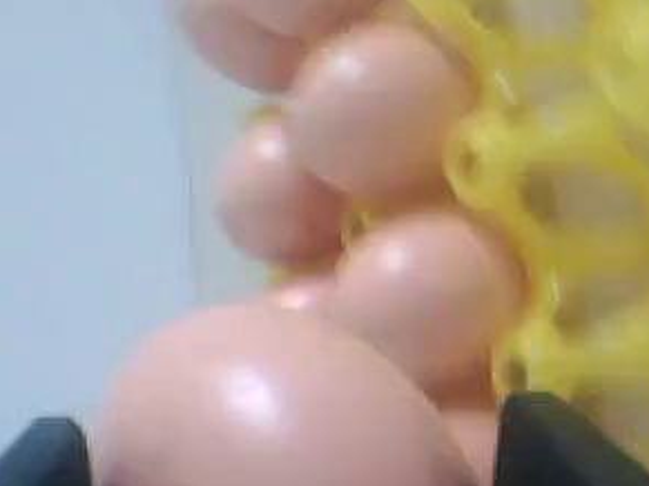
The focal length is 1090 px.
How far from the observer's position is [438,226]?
0.886 ft

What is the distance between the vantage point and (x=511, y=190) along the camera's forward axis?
0.276m

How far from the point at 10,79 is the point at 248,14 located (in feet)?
0.510

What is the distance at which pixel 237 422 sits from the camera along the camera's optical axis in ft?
0.354

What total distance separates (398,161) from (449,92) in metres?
0.023

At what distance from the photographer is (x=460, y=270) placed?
267 mm

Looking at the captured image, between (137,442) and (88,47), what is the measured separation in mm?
378

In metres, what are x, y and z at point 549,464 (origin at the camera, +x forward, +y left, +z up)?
(0.104, -0.021, -0.021)

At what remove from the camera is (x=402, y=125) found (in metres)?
0.280

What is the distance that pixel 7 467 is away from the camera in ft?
0.349

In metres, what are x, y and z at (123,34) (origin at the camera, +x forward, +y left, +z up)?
(0.478, 0.088, 0.091)

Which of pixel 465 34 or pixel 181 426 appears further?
pixel 465 34

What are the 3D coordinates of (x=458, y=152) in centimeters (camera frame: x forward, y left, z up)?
(28.1, -3.4, 2.3)

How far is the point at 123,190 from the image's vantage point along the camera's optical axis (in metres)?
0.462

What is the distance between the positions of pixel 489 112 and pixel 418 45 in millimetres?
26

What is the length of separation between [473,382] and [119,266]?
0.719ft

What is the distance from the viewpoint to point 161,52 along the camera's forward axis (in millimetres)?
488

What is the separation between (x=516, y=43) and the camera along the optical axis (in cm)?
29.1

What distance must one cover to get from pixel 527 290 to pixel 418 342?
3.3 centimetres
